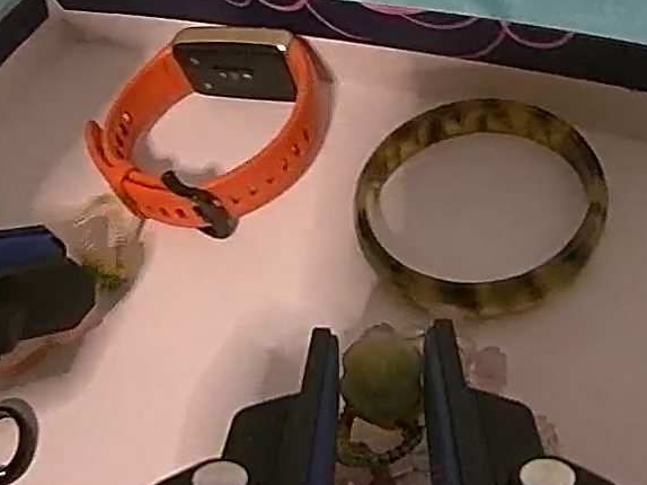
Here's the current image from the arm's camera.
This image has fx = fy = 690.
Prompt: Nearer to camera: the orange watch, or the green charm at pixel (380, 368)?
Response: green charm

Prompt: Compared to 10 cm, is the orange watch wider? (Y/N)
Response: N

